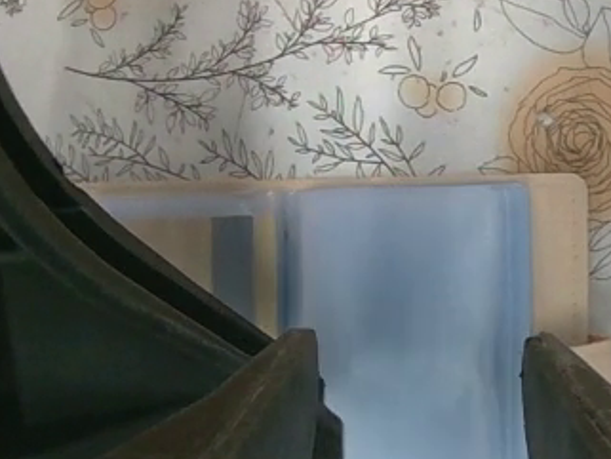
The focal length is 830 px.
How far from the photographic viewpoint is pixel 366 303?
218 millimetres

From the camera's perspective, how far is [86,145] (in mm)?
263

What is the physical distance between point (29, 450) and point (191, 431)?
71 millimetres

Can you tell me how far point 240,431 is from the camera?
9.7cm

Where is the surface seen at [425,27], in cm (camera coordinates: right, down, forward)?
(3.3, -5.5, 22.6)

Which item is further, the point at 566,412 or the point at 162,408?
the point at 162,408

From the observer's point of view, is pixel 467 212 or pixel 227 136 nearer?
pixel 467 212

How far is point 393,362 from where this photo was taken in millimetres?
213

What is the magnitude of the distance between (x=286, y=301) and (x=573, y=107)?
0.305 feet

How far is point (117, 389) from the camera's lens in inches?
6.50

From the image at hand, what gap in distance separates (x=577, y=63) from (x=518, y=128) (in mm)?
23

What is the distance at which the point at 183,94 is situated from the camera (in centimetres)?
25.2

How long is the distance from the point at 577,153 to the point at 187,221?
11.1 centimetres

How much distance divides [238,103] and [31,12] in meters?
0.078

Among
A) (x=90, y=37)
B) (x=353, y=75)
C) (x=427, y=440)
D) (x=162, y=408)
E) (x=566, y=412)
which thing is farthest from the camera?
(x=90, y=37)

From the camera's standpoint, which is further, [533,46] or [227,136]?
[227,136]

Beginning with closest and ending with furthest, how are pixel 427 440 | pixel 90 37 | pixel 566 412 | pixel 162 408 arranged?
pixel 566 412 → pixel 162 408 → pixel 427 440 → pixel 90 37

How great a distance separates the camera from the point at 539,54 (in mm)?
214

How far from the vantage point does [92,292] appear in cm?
15.3

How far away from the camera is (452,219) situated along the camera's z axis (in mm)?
212

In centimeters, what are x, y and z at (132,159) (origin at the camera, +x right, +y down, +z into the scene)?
(-5.1, -2.1, 25.7)

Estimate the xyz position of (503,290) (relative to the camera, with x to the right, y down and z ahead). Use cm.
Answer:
(5.0, 1.5, 20.4)

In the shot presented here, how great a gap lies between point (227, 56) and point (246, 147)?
28mm
